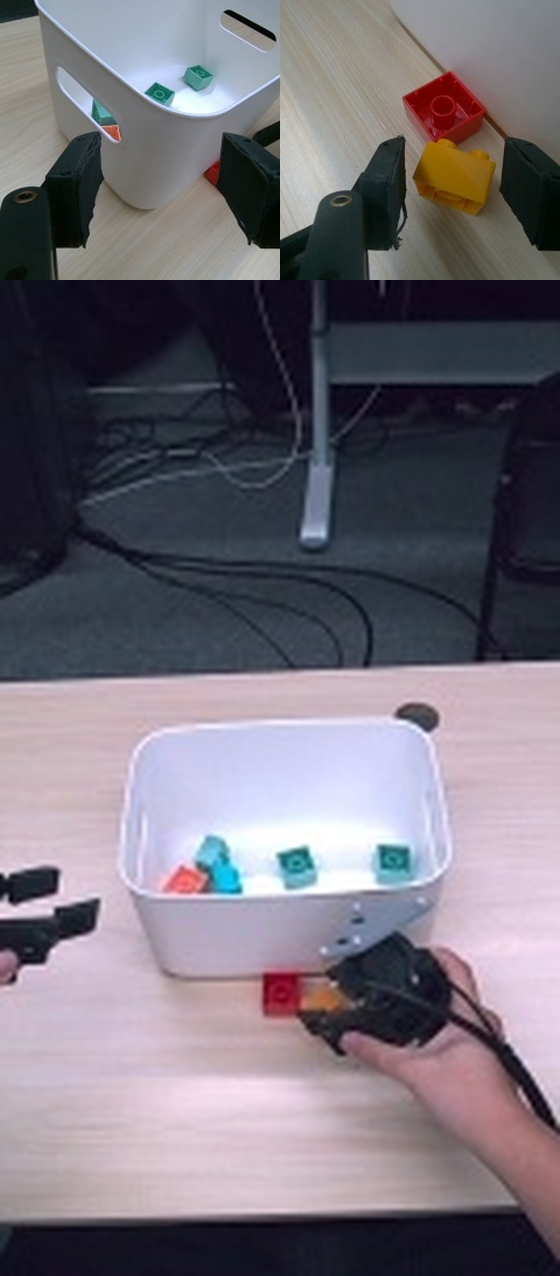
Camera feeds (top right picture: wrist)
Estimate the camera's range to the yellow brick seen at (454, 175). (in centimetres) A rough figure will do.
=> Roughly 11 centimetres.
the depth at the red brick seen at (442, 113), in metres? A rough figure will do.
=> It's roughly 0.14 metres from the lens.
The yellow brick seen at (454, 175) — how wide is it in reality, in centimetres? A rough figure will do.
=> Just about 3 centimetres.
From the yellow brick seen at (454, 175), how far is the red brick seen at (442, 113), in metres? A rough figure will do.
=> About 0.04 metres apart.
